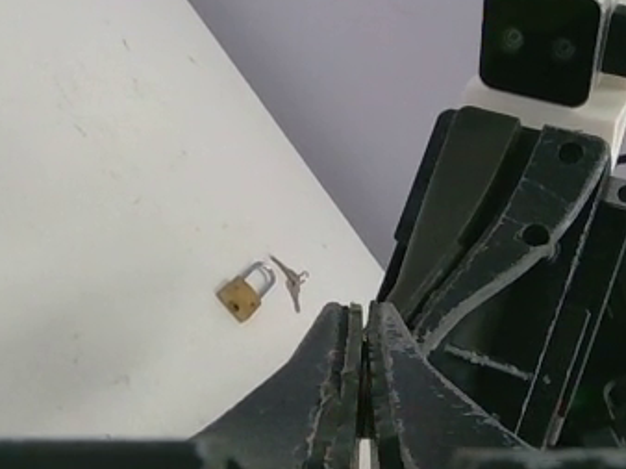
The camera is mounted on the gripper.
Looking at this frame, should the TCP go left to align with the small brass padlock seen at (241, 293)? yes
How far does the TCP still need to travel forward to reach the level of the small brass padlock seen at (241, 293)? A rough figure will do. about 0.24 m
